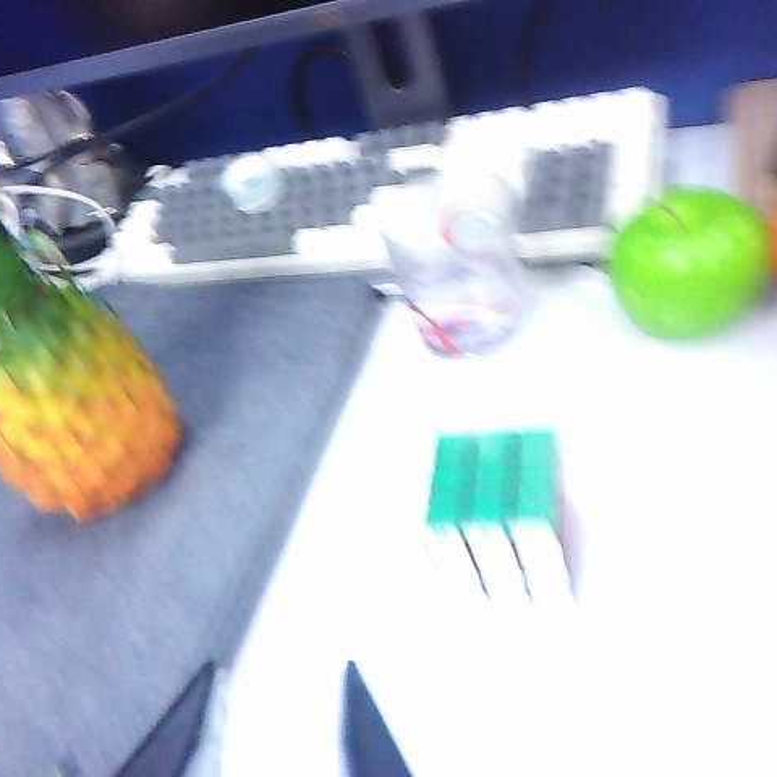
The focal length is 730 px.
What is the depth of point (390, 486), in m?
0.410
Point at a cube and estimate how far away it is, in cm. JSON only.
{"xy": [502, 504], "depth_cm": 30.8}
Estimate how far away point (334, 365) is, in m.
0.472
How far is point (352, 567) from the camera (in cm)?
38.0
